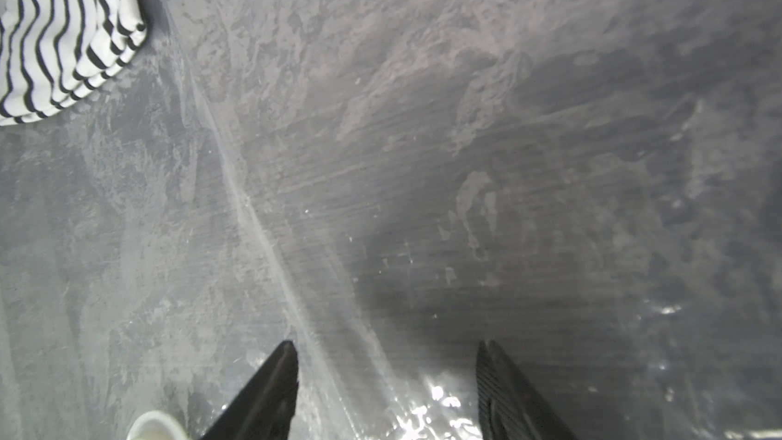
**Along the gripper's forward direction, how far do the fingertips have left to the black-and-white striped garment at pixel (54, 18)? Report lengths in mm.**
About 177 mm.

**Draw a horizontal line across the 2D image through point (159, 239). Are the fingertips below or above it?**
The fingertips appear below point (159, 239) in the 2D image.

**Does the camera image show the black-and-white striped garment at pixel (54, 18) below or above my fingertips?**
The black-and-white striped garment at pixel (54, 18) appears above the fingertips in the camera image.

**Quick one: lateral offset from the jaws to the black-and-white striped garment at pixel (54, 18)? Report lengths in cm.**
Should be 24.2 cm left.

